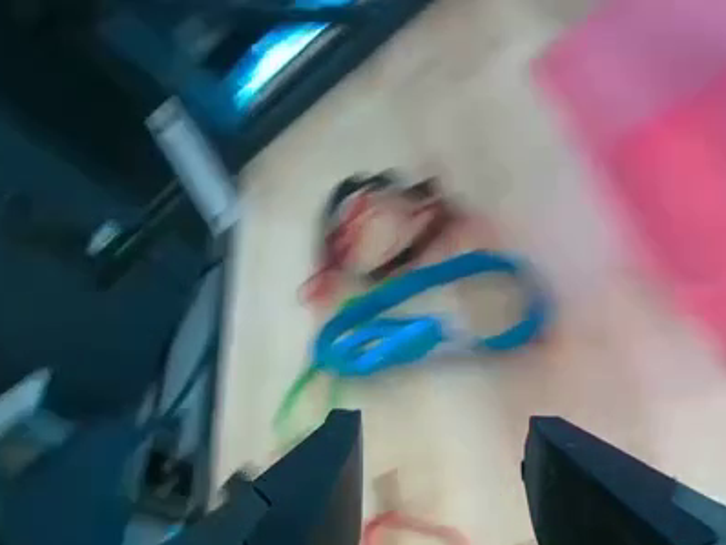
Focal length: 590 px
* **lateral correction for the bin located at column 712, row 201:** Right
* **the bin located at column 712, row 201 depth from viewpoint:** 269mm
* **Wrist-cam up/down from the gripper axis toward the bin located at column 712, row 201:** Up
